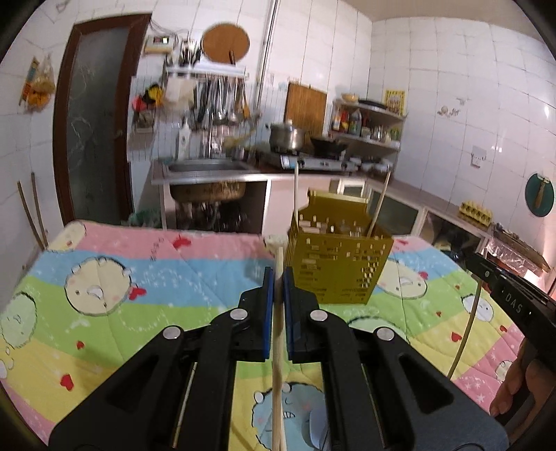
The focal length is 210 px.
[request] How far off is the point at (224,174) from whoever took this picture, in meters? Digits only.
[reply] 1.038
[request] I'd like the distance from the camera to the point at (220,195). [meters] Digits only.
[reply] 1.134
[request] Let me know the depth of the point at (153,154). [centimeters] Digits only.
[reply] 126.1
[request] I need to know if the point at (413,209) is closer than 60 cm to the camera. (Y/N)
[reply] N
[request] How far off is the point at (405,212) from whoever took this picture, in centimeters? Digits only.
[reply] 137.7
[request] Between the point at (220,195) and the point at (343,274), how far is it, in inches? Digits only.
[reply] 37.3
